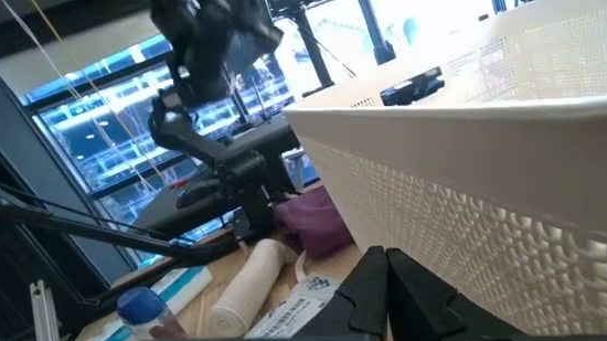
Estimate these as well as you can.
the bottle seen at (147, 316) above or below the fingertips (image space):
below
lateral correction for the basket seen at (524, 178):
right
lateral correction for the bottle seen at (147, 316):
left
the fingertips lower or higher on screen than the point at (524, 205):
lower
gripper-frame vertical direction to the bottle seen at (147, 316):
down
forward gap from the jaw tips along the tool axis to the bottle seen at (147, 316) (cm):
23.5
